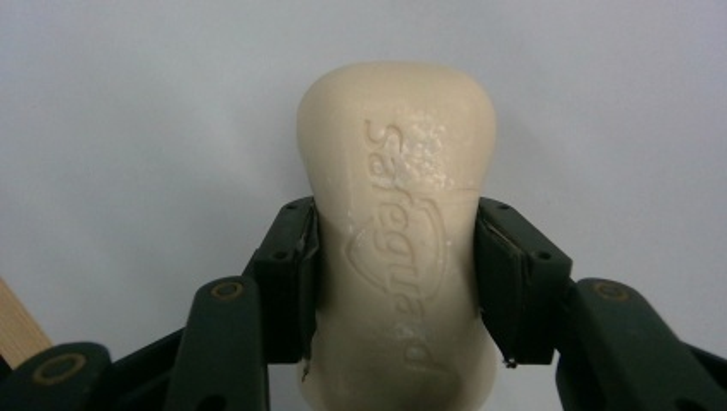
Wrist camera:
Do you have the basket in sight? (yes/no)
No
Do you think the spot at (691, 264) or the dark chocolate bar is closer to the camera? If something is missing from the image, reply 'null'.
null
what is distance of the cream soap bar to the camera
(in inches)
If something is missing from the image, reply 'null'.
That's 3.0 inches.
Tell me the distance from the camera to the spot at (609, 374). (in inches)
Estimated at 2.0 inches.
